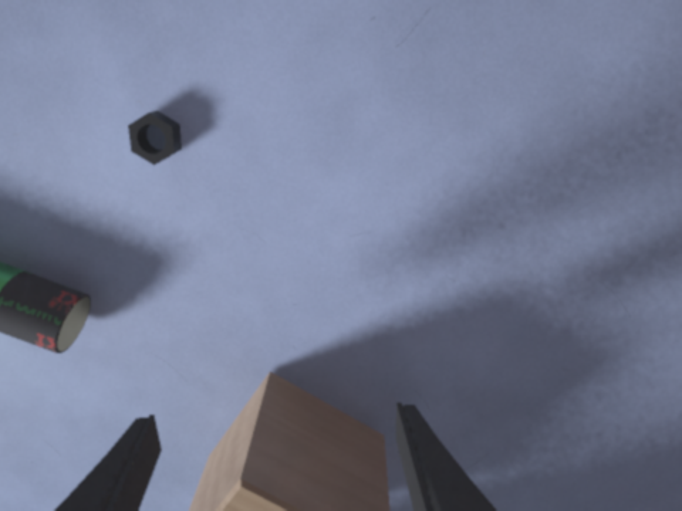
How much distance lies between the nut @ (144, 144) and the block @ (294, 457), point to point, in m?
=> 0.103
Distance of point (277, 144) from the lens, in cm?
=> 13.7
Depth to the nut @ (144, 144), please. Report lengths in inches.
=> 5.3
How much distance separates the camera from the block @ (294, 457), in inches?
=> 5.5
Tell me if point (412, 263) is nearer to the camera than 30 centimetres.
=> yes
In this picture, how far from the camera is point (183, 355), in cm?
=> 16.6
